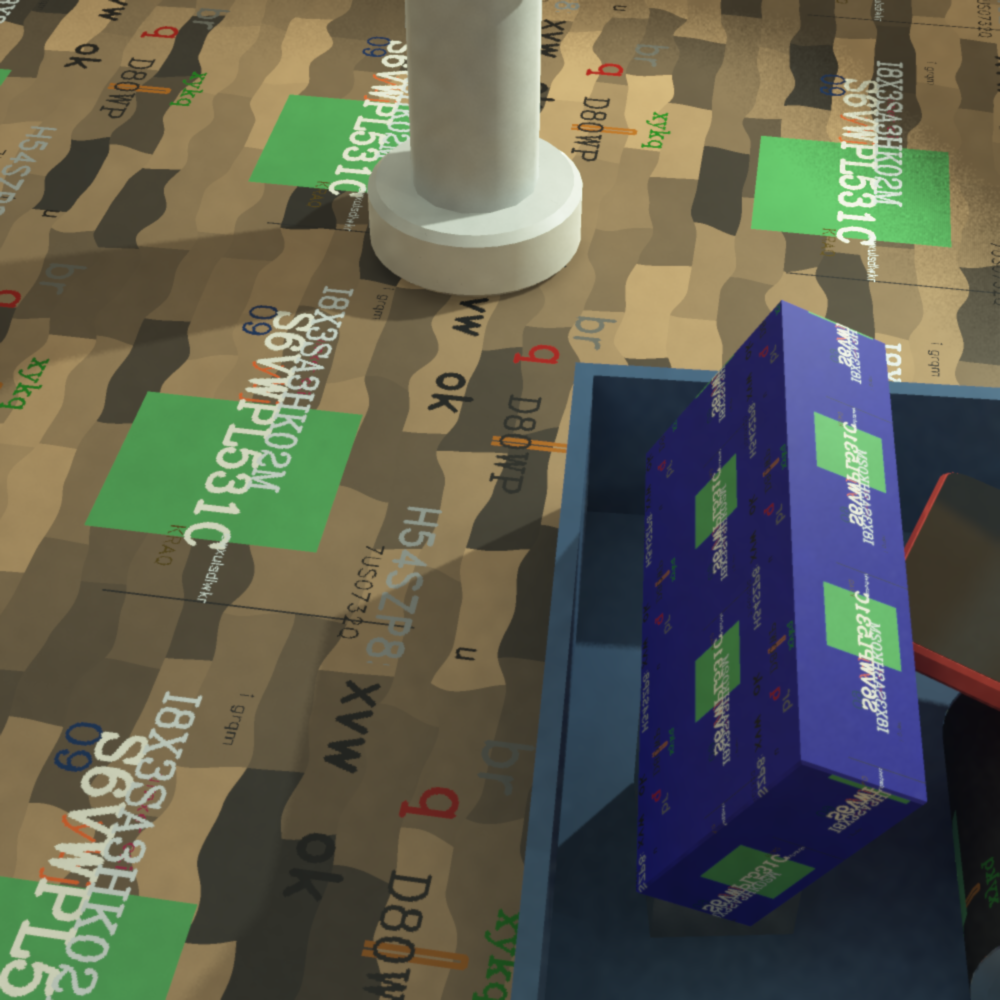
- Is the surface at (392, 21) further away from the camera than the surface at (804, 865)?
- Yes.
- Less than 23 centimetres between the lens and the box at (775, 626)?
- No.
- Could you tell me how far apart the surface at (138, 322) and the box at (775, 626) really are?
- About 43 centimetres apart.
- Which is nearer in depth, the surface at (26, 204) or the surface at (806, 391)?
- The surface at (806, 391) is nearer.
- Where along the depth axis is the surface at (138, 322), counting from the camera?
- It's about 84 centimetres away.
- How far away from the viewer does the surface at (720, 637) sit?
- The depth is 54 centimetres.
